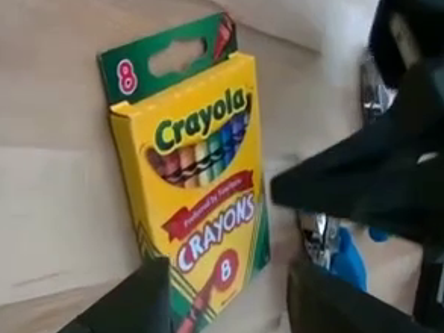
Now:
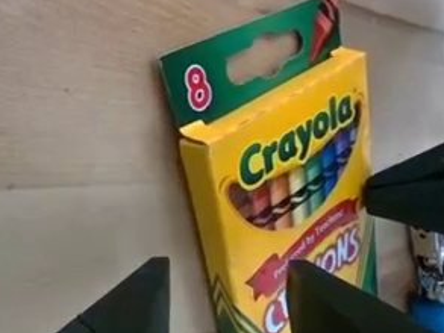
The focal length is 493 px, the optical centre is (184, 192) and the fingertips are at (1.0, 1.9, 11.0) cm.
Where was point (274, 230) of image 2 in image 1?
[184, 188]
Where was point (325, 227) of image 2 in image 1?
[226, 190]
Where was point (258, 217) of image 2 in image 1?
[170, 176]
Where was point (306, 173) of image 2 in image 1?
[209, 146]
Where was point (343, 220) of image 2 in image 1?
[241, 186]
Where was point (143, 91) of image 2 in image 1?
[86, 77]
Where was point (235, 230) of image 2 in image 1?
[152, 185]
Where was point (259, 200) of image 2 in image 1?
[171, 163]
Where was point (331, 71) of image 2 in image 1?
[228, 69]
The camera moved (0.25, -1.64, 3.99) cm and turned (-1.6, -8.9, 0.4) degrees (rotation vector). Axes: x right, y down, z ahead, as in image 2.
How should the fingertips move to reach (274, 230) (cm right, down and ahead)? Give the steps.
In image 1: (184, 188)
Lens distortion: small
With the camera's turn undone = (184, 188) rotated by (1.6, 8.9, -0.4) degrees = (261, 174)
Disparity in y = 174 - 230 = -56 px
Pixels from centre = 174 - 192 = -18 px
Depth = (focal length × move down - pixels from centre × move ahead) / disparity = (493 × (-1.64) - (-18) × 3.99) / (-56) = (-808.52 - (-71.82)) / (-56) = -736.7 / (-56) = 13.2 cm
Right of the camera = (x - centre x) × depth / focal length = (274 - 184) × 13.2 / 493 = 2.4 cm
Down from the camera = (y - centre y) × depth / focal length = (230 - 192) × 13.2 / 493 = 1.0 cm
From the fingertips = (right, down, depth) - fingertips = (2.4, 1.0, 13.2) - (1.0, 1.9, 11.0) = (1.4, -0.9, 2.2) cm
Would the fingertips close on that exact spot? no
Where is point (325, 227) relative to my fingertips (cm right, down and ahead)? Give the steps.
In image 1: (226, 190)
Lens distortion: small
With the camera's turn undone = (226, 190) rotated by (1.6, 8.9, -0.4) degrees = (305, 175)
Disparity in y = 175 - 227 = -52 px
Pixels from centre = 175 - 192 = -17 px
Depth = (focal length × move down - pixels from centre × move ahead) / disparity = (493 × (-1.64) - (-17) × 3.99) / (-52) = (-808.52 - (-67.83)) / (-52) = -740.69 / (-52) = 14.2 cm
Right of the camera = (x - centre x) × depth / focal length = (325 - 184) × 14.2 / 493 = 4.1 cm
Down from the camera = (y - centre y) × depth / focal length = (227 - 192) × 14.2 / 493 = 1.0 cm
From the fingertips = (right, down, depth) - fingertips = (4.1, 1.0, 14.2) - (1.0, 1.9, 11.0) = (3.1, -0.9, 3.2) cm
Would the fingertips close on that exact spot? no
